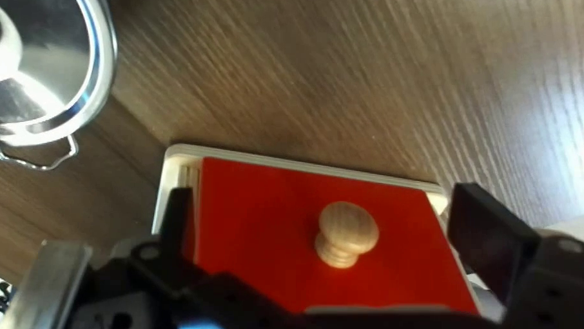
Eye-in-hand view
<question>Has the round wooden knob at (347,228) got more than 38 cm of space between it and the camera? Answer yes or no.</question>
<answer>No</answer>
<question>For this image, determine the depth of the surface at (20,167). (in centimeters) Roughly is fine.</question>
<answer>23</answer>
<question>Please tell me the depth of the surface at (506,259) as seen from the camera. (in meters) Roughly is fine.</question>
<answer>0.14</answer>
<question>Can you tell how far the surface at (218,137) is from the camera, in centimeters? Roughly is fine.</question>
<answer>23</answer>
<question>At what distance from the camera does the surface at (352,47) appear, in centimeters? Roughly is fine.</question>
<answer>20</answer>
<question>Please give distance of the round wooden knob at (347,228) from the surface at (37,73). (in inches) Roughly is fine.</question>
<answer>5</answer>
